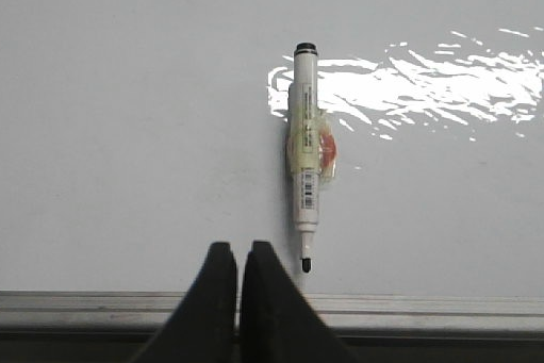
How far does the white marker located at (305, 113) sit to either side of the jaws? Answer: right by 4 centimetres
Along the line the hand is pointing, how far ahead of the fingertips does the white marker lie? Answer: about 20 centimetres
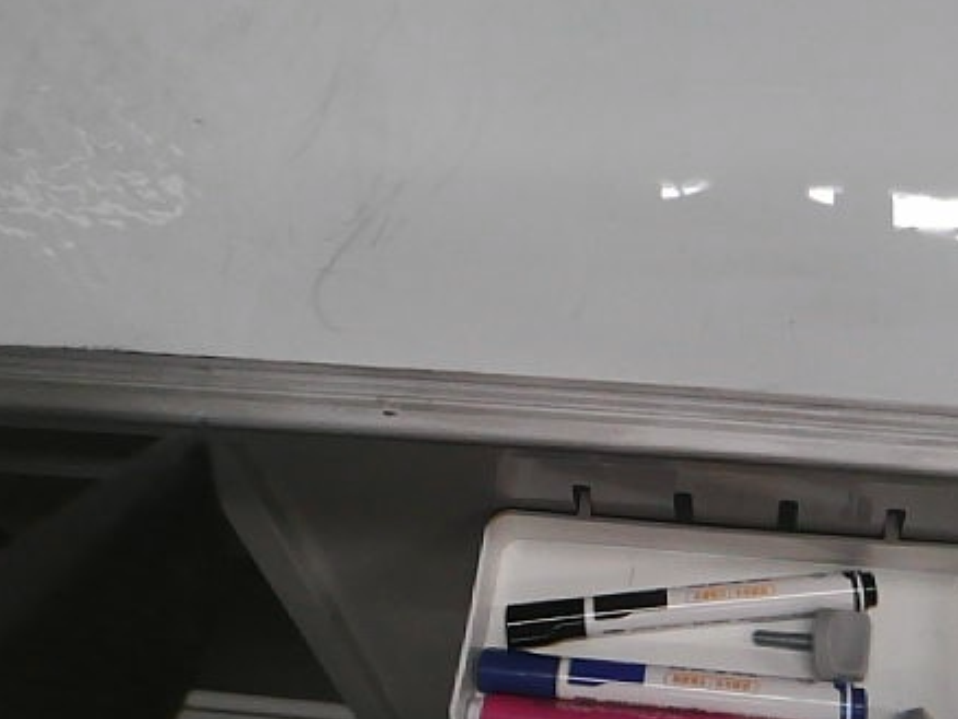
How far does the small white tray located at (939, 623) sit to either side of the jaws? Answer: right by 12 centimetres
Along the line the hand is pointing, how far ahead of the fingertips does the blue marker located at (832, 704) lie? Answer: about 20 centimetres
